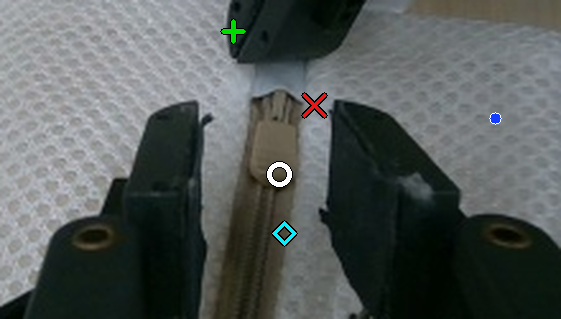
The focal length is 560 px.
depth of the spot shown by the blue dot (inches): 5.0
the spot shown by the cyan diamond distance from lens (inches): 4.7
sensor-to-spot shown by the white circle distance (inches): 4.7
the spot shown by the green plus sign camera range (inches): 5.2
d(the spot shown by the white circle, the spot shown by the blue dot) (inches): 2.0
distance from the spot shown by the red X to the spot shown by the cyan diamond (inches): 1.3
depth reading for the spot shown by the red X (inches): 5.2
